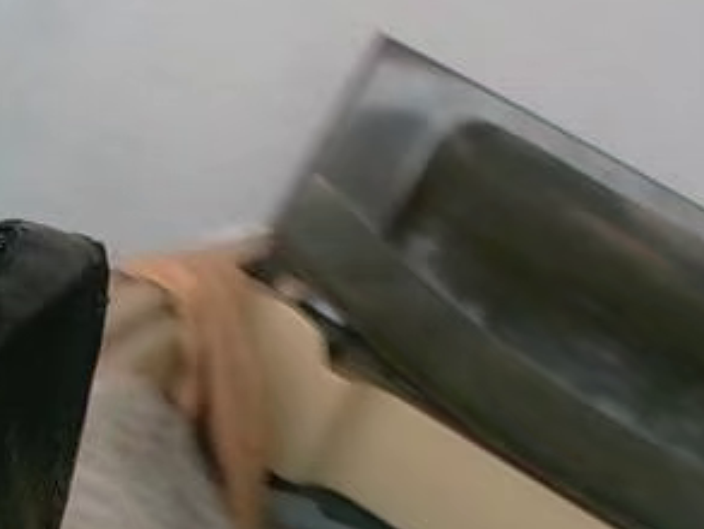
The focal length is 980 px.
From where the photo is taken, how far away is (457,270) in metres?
0.57

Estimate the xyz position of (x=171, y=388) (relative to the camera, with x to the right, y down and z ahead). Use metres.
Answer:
(-0.083, 0.057, 0.450)

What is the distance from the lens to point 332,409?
1.897ft

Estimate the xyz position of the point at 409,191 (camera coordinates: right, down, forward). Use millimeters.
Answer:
(34, -43, 570)

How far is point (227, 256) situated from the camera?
1.885 ft

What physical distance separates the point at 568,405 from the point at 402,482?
0.11 meters

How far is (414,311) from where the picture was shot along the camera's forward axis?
573 millimetres

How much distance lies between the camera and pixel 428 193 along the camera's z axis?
57.0cm

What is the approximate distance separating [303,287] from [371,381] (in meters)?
0.07

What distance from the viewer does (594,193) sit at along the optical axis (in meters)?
0.57

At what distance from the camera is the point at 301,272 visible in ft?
1.89

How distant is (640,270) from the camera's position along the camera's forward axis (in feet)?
1.86

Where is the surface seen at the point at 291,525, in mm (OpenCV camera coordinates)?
(-36, 156, 593)

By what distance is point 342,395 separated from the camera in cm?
57.8

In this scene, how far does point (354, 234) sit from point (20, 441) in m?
0.50
